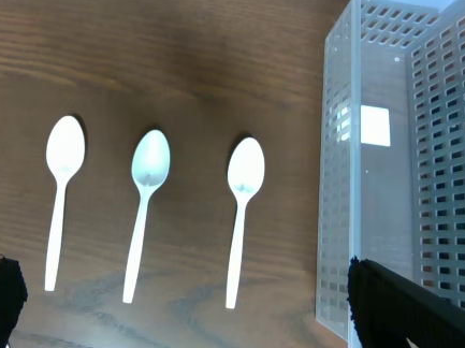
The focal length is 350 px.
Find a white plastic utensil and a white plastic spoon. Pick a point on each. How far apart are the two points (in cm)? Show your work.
White plastic utensil: at (151, 154), depth ≈ 35.0 cm
White plastic spoon: at (66, 148), depth ≈ 34.8 cm
Gap in the image plane ≈ 8.6 cm
Depth gap = 35.0 - 34.8 = 0.2 cm
Straight-line distance = √(gap in the image plane² + depth gap²) = √(8.6² + 0.2²) = 8.6 cm
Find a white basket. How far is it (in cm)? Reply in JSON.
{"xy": [413, 217], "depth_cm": 36.6}
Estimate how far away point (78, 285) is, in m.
0.33
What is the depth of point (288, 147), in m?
0.38
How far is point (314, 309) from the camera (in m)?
0.34
